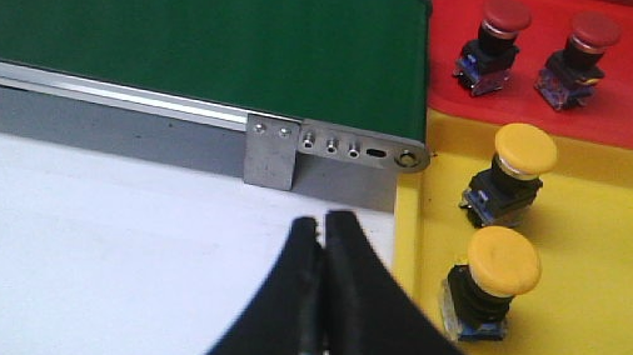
1. Tapping the yellow tray at column 618, row 328 on its left edge sends it which way, away from the centre or toward the centre of the image?
Away from the centre.
2. Suppose someone pokes the dark red-capped push button at column 596, row 30 so it slides left in the picture; does it go away from the centre or toward the centre of the frame?
Toward the centre.
3. From the camera's view, to sweep the dark red-capped push button at column 596, row 30 away from the gripper, do you sweep to the right?
Yes.
4. Would a person facing the camera need to reach to their left to get the yellow tray at column 618, row 328?
Yes.
